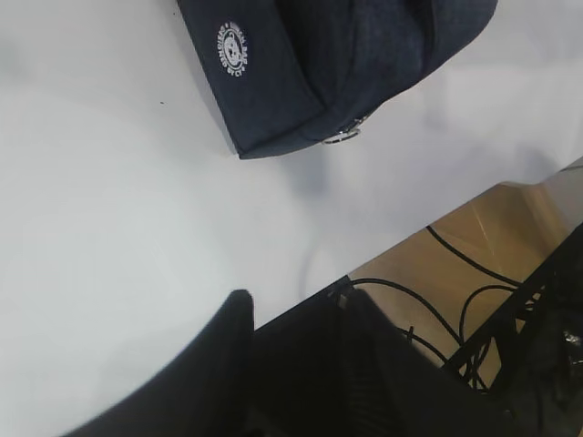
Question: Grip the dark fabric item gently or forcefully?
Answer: Gently

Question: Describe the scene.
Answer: A dark navy fabric item with a round white emblem and a small metal ring lies on a plain white surface. Dark, blurry gripper fingers reach in from the bottom edge. At the lower right, past the edge of the white surface, black cables run over a brown area.

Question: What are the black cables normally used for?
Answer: They normally carry power or data between devices.

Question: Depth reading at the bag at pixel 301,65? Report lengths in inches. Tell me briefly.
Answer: About 9.7 in.

